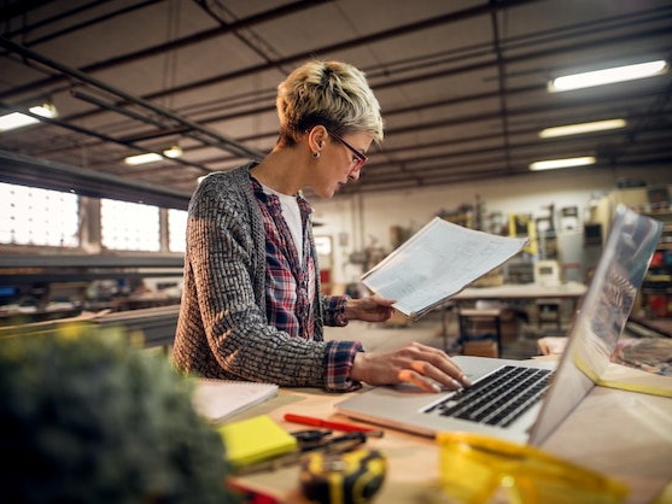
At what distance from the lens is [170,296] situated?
799cm

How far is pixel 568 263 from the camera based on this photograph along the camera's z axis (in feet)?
29.7

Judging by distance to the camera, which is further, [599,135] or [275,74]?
[599,135]

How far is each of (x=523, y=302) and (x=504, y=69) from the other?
15.6 feet

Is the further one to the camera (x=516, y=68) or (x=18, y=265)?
(x=516, y=68)

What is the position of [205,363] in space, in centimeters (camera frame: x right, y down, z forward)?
(-32, 28, 99)

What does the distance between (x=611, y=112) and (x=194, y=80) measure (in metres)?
7.12

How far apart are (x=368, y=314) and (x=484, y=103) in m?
6.46

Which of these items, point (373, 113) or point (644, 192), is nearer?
point (373, 113)

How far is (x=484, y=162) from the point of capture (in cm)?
974

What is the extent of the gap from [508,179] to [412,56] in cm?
687

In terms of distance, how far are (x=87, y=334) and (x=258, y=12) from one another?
4.60 metres

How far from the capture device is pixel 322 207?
516 inches

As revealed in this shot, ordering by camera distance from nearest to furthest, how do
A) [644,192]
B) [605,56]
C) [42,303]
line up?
[605,56] → [42,303] → [644,192]

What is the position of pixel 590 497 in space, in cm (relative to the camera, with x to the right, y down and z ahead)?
(21, 20, 32)

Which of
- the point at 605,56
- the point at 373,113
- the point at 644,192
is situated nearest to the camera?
the point at 373,113

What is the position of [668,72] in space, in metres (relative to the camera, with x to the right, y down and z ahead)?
(4.69, -2.52, 5.45)

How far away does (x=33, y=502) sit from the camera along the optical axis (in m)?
0.23

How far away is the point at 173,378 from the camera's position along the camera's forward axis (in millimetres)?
346

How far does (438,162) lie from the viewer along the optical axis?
9.67 m

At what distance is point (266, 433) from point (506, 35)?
5.41 m

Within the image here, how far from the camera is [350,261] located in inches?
467

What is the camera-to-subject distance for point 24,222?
2.88m
